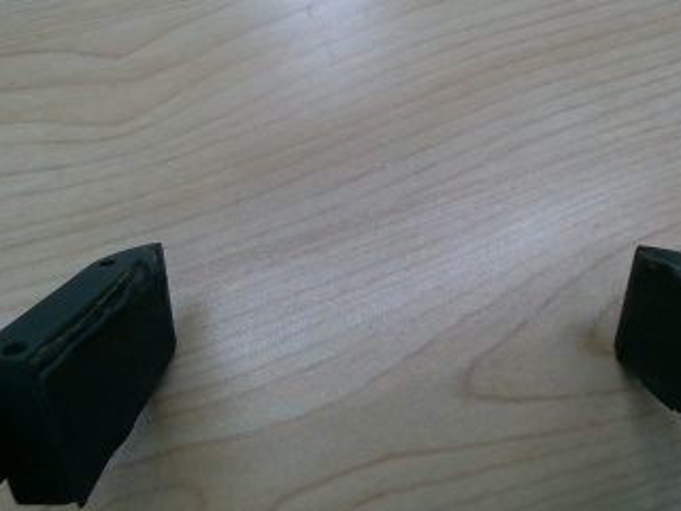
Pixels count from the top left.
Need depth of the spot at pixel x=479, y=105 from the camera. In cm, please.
12.2 cm.
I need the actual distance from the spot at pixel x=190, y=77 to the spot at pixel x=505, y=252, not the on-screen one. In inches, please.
3.7 in.
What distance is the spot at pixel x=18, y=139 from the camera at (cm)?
12.0 cm.
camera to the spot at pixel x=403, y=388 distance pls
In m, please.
0.092 m.
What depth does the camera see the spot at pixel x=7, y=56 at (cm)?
13.2 cm.
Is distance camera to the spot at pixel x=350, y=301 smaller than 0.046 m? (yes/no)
No.
